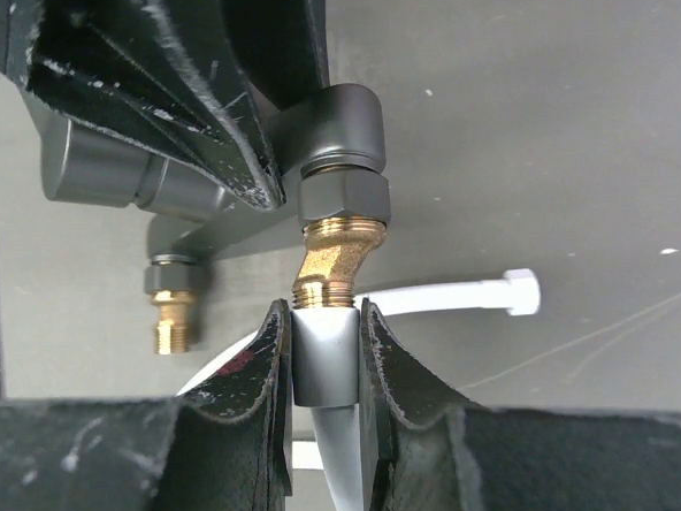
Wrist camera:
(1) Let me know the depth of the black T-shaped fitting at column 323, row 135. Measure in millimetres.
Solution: Approximately 135mm.
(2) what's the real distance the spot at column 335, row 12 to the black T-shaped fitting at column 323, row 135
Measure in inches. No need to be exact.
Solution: Close to 7in.
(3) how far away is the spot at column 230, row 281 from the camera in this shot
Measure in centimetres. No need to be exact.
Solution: The spot at column 230, row 281 sits about 27cm away.
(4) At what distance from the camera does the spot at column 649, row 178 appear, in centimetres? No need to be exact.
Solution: Maybe 25cm.
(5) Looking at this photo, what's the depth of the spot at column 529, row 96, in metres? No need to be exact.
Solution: Maybe 0.26m.
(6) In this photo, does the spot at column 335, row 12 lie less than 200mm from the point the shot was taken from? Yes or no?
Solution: No.
